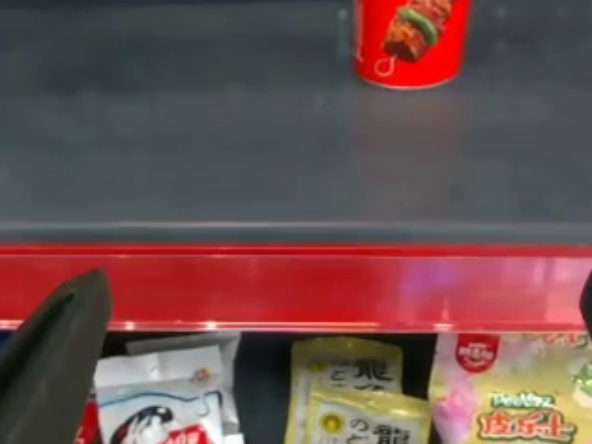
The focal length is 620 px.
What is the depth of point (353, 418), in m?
0.674
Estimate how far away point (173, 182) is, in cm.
30.6
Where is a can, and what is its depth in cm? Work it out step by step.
Pixel: (413, 4)
Opposite edges: (356, 31), (465, 31)
Apparent size = 465 − 356 = 109 px
Actual size ≈ 6.3 cm
Depth = focal length × actual size / apparent size = 620 × 6.3 / 109 = 35.8 cm
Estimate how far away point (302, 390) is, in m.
0.709
